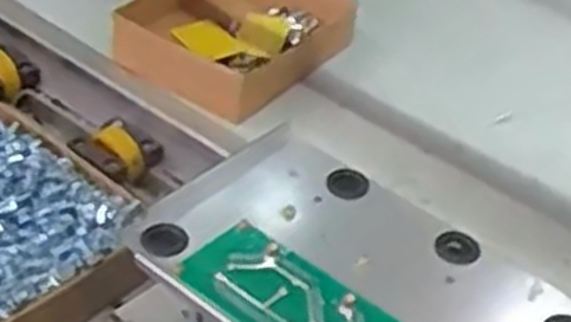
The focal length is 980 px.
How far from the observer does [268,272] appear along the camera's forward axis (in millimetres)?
542

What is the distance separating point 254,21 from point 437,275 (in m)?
0.335

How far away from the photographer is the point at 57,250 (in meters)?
0.674

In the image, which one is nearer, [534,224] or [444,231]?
[444,231]

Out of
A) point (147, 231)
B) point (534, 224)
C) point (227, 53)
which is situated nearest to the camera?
point (147, 231)

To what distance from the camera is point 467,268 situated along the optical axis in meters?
0.567

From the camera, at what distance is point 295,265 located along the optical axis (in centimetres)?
54.4

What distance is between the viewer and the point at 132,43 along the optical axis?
0.796 m

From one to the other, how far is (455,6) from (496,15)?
4.2cm

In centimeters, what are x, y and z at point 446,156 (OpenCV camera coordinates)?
(12.5, -0.4, 75.9)

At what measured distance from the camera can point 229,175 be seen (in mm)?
607

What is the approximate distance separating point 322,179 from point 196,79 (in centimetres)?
20.1

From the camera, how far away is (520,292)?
21.59 inches

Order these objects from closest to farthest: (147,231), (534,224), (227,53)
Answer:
(147,231), (534,224), (227,53)

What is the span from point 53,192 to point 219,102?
0.144 meters

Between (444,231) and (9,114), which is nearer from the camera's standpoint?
(444,231)

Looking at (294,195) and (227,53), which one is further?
(227,53)

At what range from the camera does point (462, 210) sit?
0.708m

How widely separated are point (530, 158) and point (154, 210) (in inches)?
14.08

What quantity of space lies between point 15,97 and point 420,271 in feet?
1.358

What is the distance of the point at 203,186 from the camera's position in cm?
59.4

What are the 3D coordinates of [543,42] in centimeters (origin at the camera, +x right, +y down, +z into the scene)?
(24.0, -11.0, 90.2)

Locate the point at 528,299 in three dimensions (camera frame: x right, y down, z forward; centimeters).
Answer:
(13.5, 7.6, 54.4)
